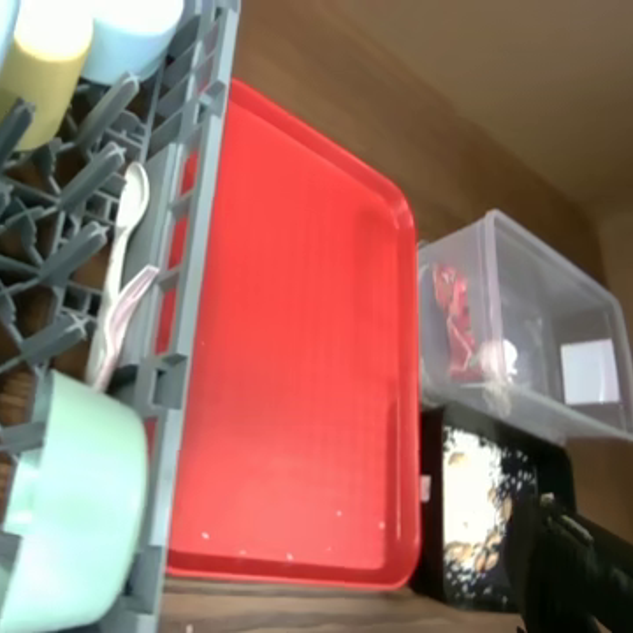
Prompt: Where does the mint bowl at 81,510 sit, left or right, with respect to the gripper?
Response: left

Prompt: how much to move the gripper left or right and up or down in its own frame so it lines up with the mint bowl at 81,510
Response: left: 0.060 meters, down: 0.099 meters

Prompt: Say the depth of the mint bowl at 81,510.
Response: 0.231 meters

